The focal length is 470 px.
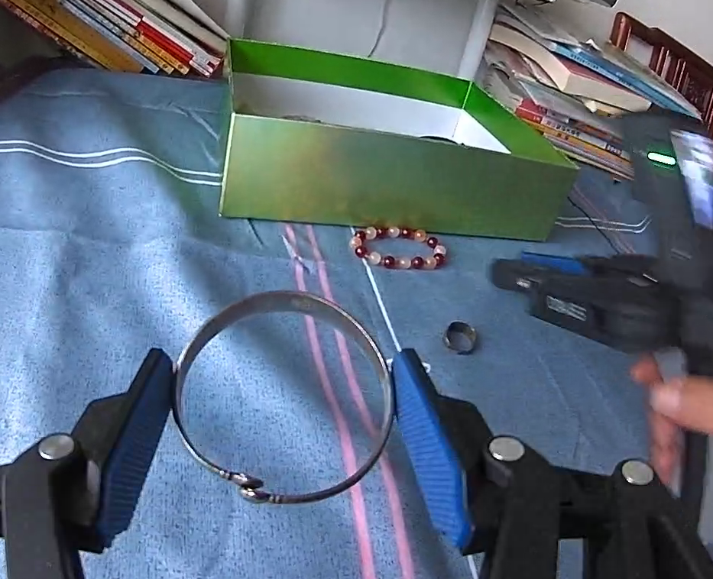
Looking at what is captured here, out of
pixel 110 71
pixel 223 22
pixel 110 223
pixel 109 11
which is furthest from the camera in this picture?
pixel 223 22

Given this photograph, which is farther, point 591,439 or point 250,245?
point 250,245

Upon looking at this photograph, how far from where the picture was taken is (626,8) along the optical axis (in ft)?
2.184

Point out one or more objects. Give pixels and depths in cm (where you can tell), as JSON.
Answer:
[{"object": "blue striped cloth", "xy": [12, 287], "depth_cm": 19.6}, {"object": "dark ring", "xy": [461, 337]}, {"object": "silver bangle", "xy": [280, 399]}]

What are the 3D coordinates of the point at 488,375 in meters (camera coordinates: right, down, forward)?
(0.074, 0.048, 0.250)

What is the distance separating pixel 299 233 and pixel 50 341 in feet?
0.558

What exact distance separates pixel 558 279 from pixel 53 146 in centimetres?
36.1

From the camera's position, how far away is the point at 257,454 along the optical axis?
0.588ft

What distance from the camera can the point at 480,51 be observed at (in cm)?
60.2

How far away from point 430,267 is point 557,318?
0.391ft

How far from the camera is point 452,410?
9.4 cm

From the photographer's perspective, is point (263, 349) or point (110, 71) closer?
point (263, 349)

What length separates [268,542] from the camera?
15.3 cm

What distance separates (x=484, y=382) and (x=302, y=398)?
101 millimetres

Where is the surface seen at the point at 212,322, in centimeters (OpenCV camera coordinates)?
(-4.1, 1.0, 13.1)

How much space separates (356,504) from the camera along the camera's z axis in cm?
17.4

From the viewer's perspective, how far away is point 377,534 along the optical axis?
167mm

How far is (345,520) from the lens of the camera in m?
0.168
